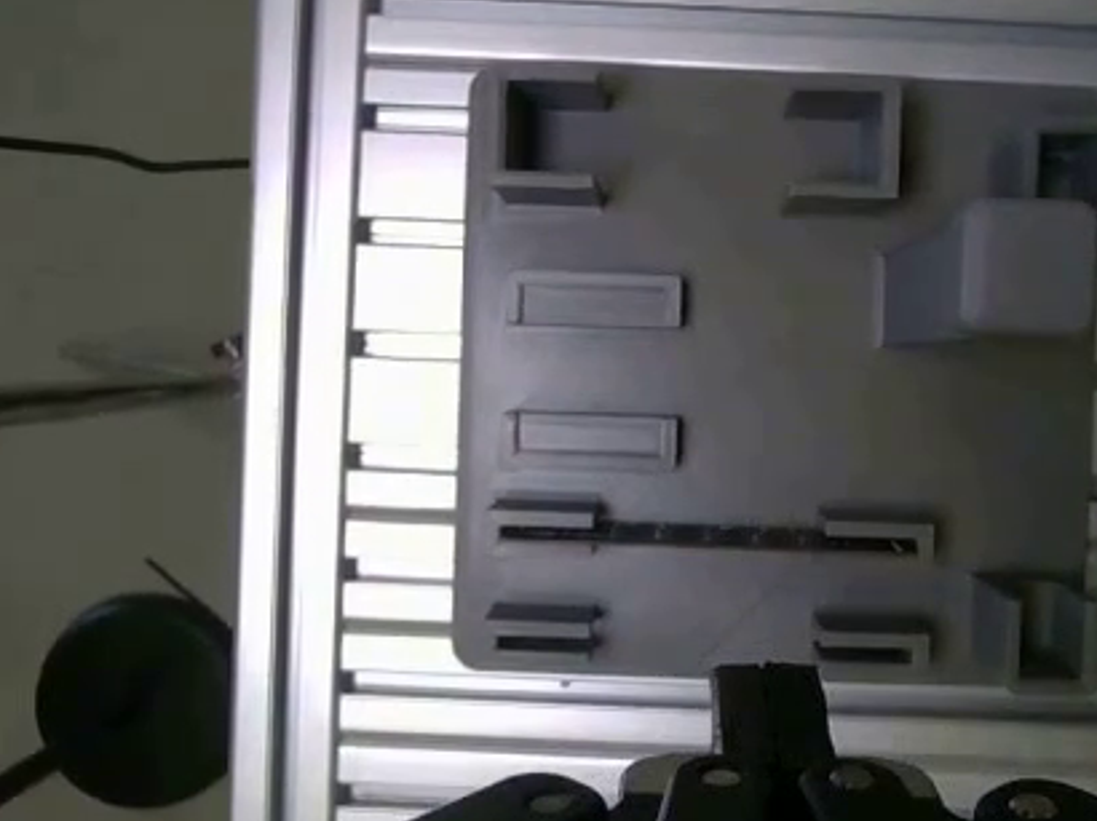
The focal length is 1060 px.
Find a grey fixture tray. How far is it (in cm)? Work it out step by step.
Location: (721, 469)
Endpoints: (463, 364), (1092, 389)
Apparent span = sqrt((1092 - 463)^2 + (389 - 364)^2) = 629 px
Real span: about 21.5 cm
Distance = focal length * real span / apparent span = 1060 * 21.5 / 629 = 36.2 cm
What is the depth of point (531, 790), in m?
0.115
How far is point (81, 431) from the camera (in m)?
1.175
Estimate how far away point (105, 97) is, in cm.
116.8
